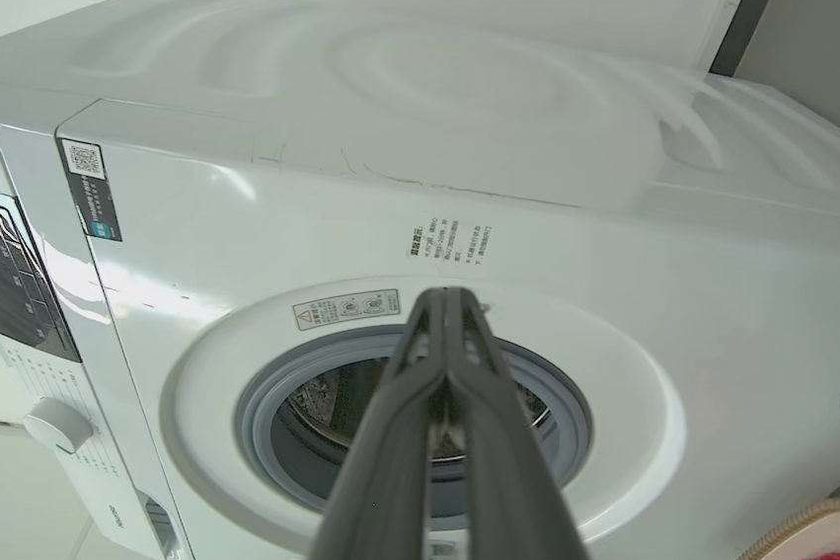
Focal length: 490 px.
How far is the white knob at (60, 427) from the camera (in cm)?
42.6
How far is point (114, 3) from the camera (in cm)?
47.1
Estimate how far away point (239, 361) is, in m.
0.40
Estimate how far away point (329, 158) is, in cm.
29.1
